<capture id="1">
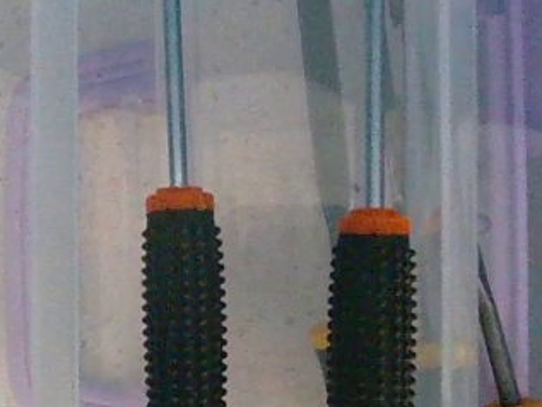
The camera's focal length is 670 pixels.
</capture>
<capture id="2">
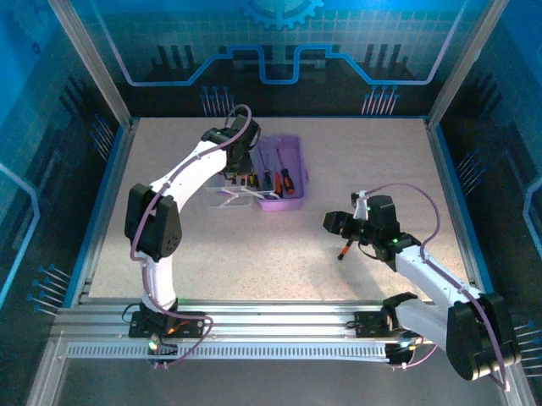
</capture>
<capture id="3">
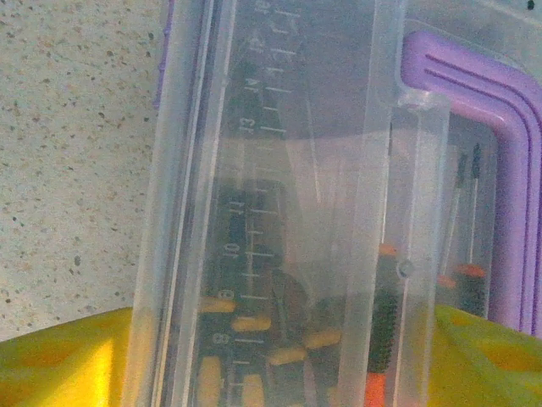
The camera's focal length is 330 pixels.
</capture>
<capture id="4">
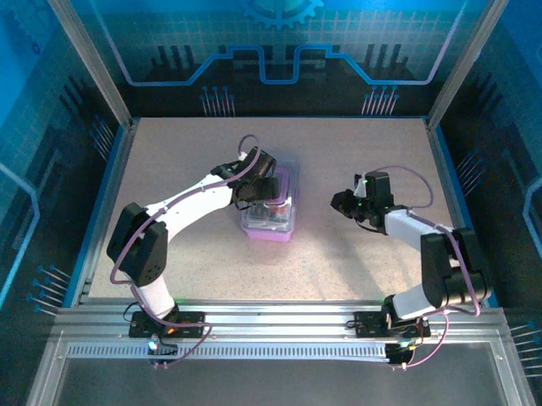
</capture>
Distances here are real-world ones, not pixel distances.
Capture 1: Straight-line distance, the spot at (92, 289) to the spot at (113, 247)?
As the crow flies, the spot at (92, 289) to the spot at (113, 247) is 1.6 cm.

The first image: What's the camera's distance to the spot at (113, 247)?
Along the camera's viewing axis, the spot at (113, 247) is 22.1 cm out.

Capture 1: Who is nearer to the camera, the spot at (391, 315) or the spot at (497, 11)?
Of the spot at (391, 315) and the spot at (497, 11), nearest the camera position is the spot at (391, 315).

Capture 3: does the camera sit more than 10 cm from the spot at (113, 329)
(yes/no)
no

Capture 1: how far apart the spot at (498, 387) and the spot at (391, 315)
The Euclidean distance from the spot at (498, 387) to the spot at (391, 315) measures 5.0 cm.

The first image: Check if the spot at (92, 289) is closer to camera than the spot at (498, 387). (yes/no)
no

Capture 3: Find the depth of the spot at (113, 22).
From the lens, the spot at (113, 22) is about 19.8 cm away.

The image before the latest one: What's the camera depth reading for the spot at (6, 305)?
Seen from the camera, the spot at (6, 305) lies at a depth of 18.1 cm.

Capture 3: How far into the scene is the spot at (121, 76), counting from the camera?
In camera coordinates, the spot at (121, 76) has a depth of 19.7 cm.

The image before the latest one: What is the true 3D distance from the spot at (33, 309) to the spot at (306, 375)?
The 3D distance between the spot at (33, 309) and the spot at (306, 375) comes to 17.5 cm.

